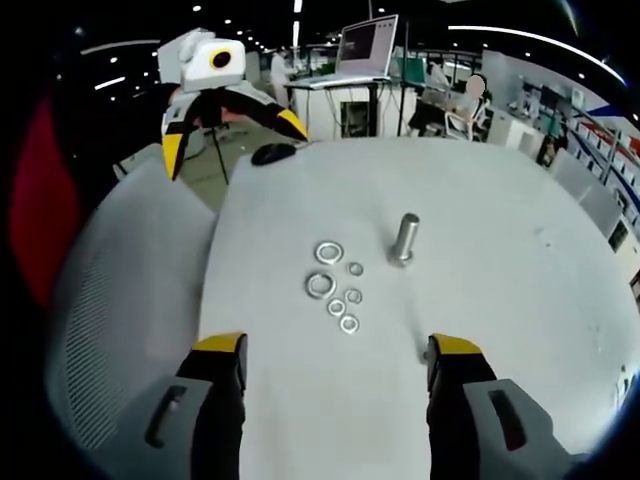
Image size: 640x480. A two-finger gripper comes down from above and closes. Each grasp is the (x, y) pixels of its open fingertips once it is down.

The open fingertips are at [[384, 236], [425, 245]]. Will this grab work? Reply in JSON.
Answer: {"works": true}

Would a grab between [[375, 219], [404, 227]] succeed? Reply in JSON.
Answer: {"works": false, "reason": "finger_hits_object"}

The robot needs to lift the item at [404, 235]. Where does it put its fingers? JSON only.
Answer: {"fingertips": [[385, 233], [425, 245]]}

